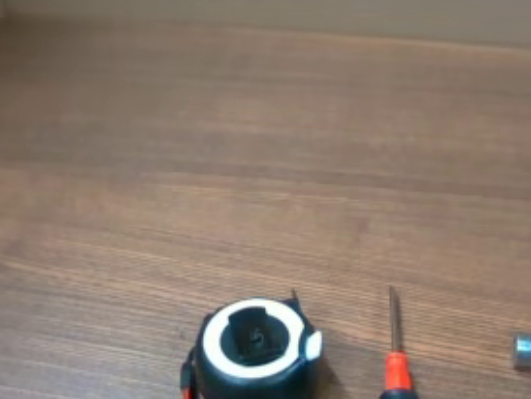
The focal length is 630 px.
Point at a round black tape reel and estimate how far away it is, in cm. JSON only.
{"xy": [260, 343], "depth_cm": 27.3}
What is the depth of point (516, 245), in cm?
36.5
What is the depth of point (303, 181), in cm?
42.4
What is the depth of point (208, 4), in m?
0.642
